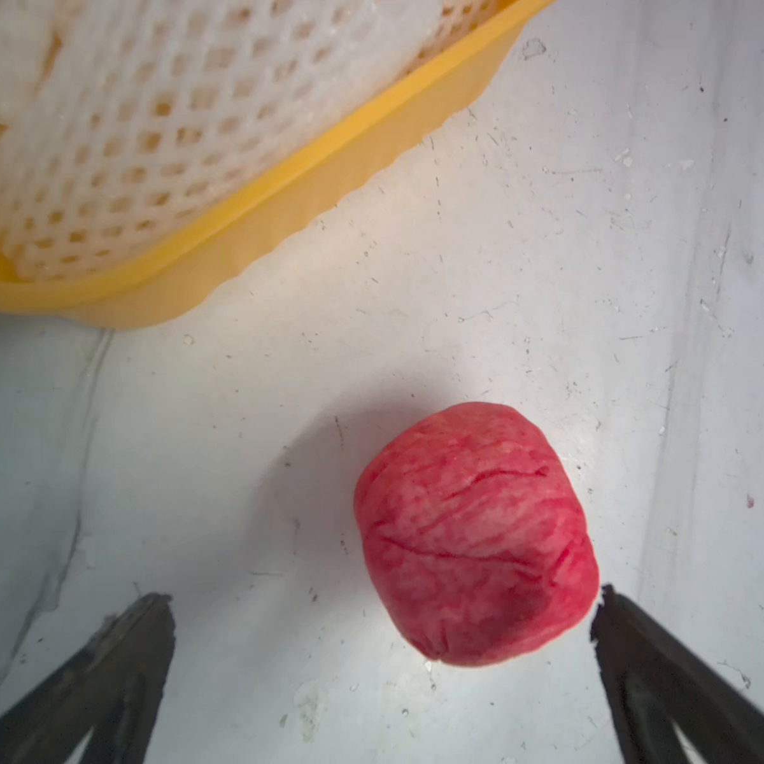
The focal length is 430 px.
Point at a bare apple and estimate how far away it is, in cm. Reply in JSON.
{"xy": [474, 535], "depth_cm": 11.0}
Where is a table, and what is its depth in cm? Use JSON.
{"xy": [649, 265], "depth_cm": 21.2}
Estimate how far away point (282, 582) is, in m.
0.160
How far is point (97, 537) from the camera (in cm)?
15.1
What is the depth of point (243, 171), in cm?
11.4
